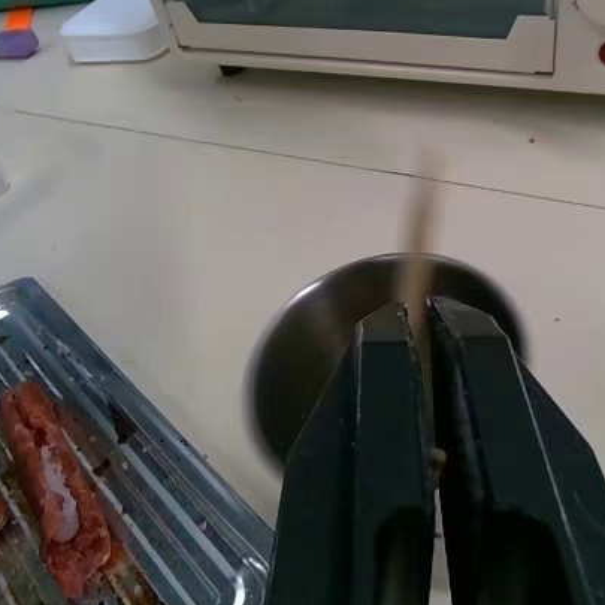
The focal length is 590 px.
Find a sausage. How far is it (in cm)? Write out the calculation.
Position in the image: (63, 502)
Edge pixels: (25, 497), (85, 478)
Span in pixels = √((85 − 25)² + (497 − 478)²) = 63 px
Physical span ≈ 2.4 cm
Distance = focal length × physical span / span in pixels = 590 × 2.4 / 63 = 22.5 cm
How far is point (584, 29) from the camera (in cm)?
29.9
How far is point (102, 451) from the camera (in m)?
0.230
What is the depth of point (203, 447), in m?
0.229
